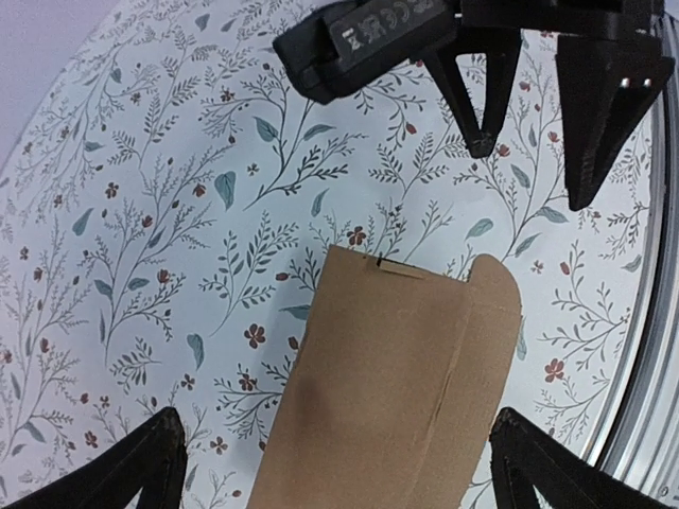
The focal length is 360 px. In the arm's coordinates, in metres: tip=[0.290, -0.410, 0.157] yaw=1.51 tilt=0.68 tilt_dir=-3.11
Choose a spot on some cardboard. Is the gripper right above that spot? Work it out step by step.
Cardboard: pixel (393, 395)
Spot straight below the gripper: (351, 386)
Offset right in the image ≈ 0.023 m
Offset up in the image ≈ -0.005 m
Image right, in the arm's axes = (cos(yaw), sin(yaw)) = (cos(1.51), sin(1.51)) = (0.061, 0.998)
Image up, in the arm's axes = (-sin(yaw), cos(yaw)) = (-0.998, 0.061)
Move = offset right × image right + offset up × image up = 0.023 × (0.061, 0.998) + (-0.005) × (-0.998, 0.061) = (0.006, 0.023) m
New position = tip + move = (0.290, -0.410) + (0.006, 0.023) = (0.296, -0.387) m
Length of the move = √(0.006² + 0.023²) = 0.024 m
Lined up (within 0.02 m)? 0.024 ≥ 0.02, so no
